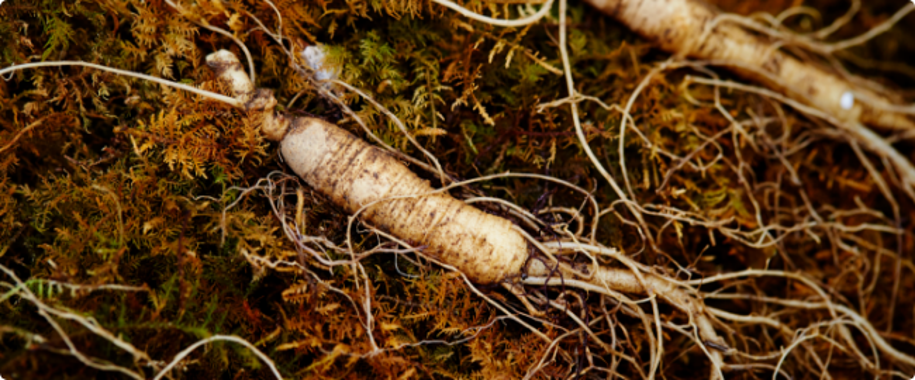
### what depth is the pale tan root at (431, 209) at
I'd say 141 mm.

